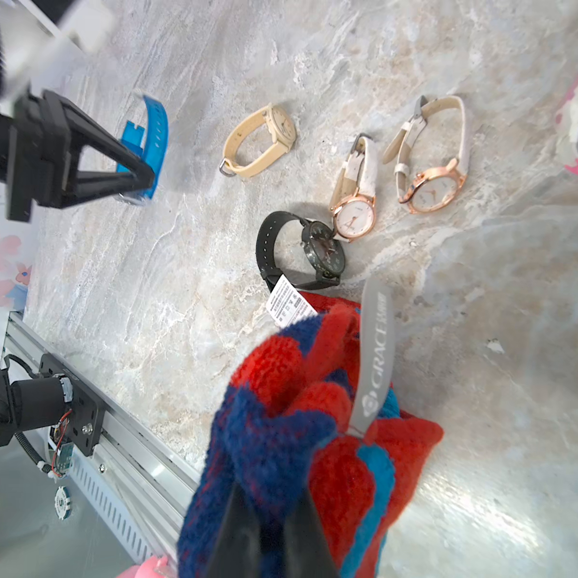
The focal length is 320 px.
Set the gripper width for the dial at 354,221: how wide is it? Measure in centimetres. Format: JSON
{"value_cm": 2.8}

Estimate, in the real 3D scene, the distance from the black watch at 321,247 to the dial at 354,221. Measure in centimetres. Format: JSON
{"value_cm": 2.8}

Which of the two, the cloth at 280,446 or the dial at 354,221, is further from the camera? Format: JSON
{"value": "dial"}

